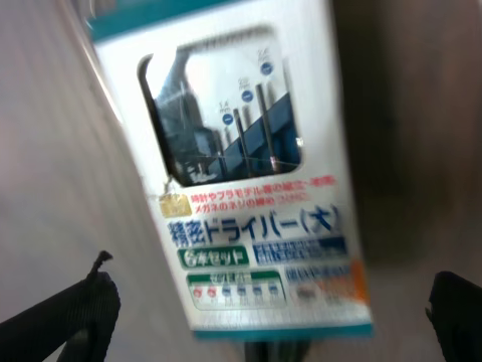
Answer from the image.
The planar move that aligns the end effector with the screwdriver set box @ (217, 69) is 1.7 centimeters left and 6.0 centimeters up.
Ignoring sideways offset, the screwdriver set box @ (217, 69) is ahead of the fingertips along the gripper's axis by 3.3 centimeters.
